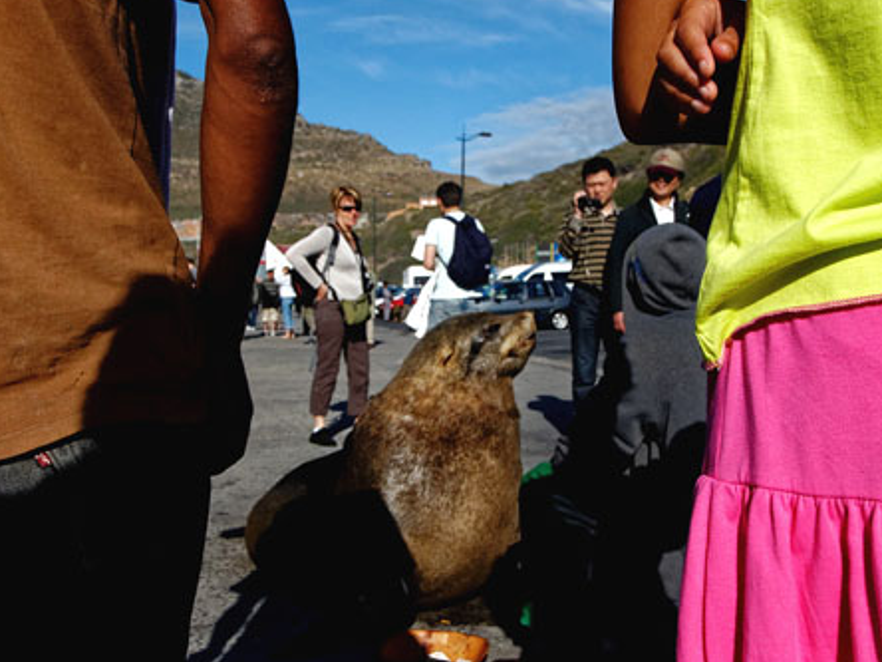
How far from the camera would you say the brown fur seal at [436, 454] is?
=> roughly 110.9 in
